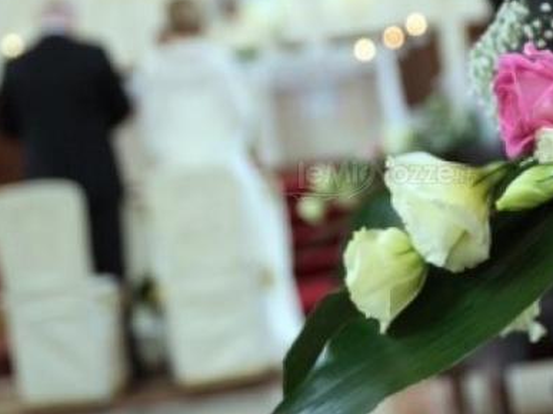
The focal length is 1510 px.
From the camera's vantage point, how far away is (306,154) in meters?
11.5

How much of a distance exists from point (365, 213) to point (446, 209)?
22 cm

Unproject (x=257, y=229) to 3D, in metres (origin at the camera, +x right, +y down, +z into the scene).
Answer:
(-0.09, 0.11, 7.25)

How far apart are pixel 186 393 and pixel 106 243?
1.02m

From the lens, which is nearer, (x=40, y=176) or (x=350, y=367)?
(x=350, y=367)

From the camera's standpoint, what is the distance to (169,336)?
7.06m

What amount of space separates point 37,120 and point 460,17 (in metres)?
9.10

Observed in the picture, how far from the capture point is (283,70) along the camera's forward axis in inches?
458

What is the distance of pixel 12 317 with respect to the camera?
23.2 feet

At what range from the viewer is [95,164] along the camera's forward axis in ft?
24.4

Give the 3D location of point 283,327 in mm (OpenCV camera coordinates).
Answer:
(34, 571, 7184)

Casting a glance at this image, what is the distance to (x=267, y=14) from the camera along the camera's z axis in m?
13.4

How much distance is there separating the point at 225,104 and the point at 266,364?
146cm

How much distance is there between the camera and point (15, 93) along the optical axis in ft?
24.7

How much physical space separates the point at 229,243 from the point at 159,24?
9.63 m

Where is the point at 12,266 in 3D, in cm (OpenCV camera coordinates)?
(-120, 27, 701)

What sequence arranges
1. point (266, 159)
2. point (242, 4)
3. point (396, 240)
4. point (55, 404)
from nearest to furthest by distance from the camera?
point (396, 240)
point (55, 404)
point (266, 159)
point (242, 4)

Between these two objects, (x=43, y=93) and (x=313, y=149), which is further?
(x=313, y=149)

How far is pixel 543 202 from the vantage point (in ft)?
3.62

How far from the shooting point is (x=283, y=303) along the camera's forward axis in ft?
23.8

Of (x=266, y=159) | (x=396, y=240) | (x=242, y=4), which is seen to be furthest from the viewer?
(x=242, y=4)

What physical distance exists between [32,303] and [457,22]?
9.65 metres

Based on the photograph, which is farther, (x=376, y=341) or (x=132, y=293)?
(x=132, y=293)
